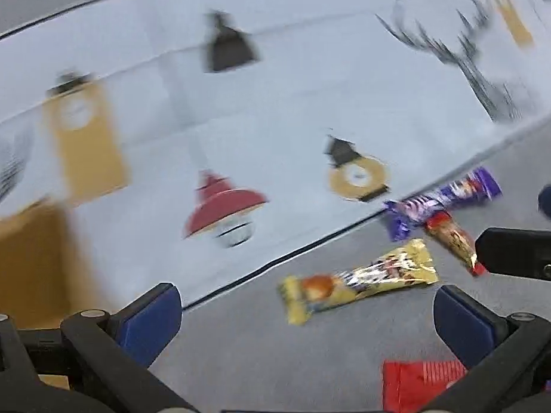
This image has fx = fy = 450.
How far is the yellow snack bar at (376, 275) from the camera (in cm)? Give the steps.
Real span ≈ 12.5 cm
Edges: (284, 304), (431, 258)
Apparent span = sqrt((431 - 284)^2 + (304 - 258)^2) = 154 px
Depth = focal length * real span / apparent span = 450 * 12.5 / 154 = 36.5 cm
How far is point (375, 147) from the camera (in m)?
0.46
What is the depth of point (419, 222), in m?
0.39
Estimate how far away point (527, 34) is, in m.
0.60
